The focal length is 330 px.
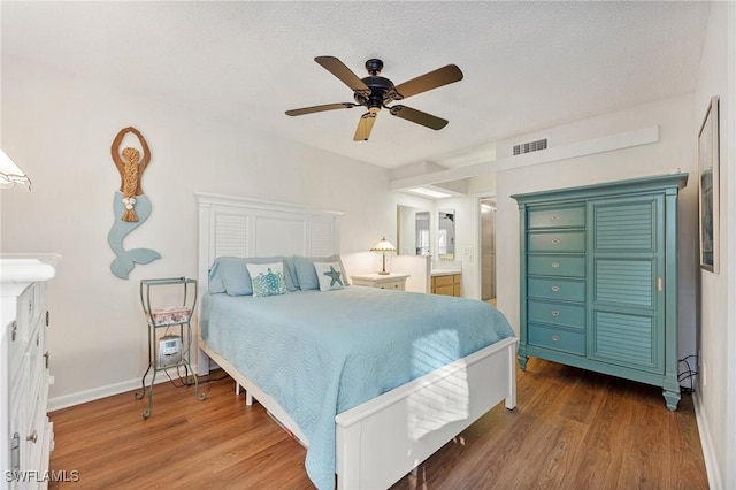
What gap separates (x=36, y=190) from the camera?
240 cm

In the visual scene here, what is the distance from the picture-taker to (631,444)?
2010 mm

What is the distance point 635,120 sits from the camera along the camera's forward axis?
3.06 m

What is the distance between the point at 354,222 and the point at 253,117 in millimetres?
1952

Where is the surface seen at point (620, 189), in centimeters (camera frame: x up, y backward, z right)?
(44, -266, 201)

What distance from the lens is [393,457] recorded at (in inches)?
62.2

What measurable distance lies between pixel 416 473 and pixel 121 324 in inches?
101

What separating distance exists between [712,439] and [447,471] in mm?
1462

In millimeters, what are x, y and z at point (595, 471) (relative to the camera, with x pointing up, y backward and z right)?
(-1206, -1783, 1212)

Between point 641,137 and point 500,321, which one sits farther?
point 641,137

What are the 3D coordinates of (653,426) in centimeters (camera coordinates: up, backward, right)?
(-120, -221, 189)

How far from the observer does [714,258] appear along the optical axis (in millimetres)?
1742

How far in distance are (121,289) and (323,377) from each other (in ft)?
7.25

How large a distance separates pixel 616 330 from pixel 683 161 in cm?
155

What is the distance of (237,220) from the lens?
3.38 m

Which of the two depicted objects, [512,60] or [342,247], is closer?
[512,60]

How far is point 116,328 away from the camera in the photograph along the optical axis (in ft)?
8.98

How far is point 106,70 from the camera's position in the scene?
2457 mm

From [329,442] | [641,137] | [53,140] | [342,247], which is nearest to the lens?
[329,442]

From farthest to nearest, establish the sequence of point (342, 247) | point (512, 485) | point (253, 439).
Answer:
point (342, 247) → point (253, 439) → point (512, 485)

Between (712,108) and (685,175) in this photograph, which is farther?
(685,175)

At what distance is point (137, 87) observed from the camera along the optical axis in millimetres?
2713

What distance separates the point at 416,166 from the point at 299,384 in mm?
3956
